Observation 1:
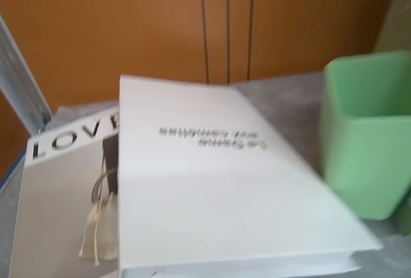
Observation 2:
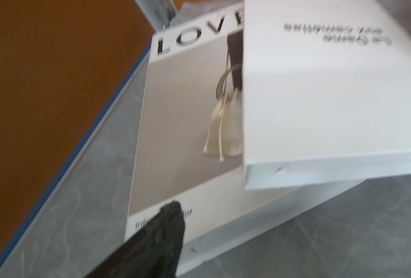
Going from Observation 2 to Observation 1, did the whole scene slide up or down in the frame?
down
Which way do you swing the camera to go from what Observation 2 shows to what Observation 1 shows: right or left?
right
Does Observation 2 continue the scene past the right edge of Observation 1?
no
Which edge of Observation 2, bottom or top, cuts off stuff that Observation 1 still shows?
top
